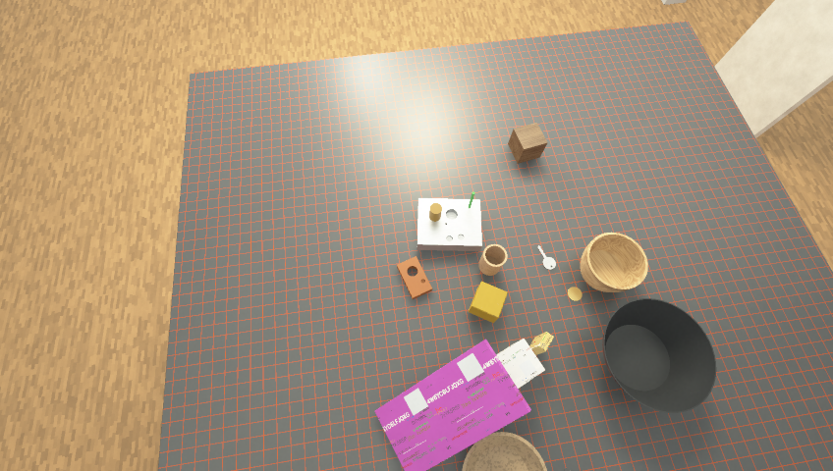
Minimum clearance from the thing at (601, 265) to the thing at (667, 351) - 24 mm
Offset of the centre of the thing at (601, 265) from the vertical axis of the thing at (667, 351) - 155 mm
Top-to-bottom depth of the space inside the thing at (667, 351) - 63 mm
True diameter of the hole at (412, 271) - 19 mm
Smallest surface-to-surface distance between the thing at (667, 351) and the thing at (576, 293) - 65 mm
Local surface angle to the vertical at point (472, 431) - 62 deg
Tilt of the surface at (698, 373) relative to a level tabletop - 66 deg
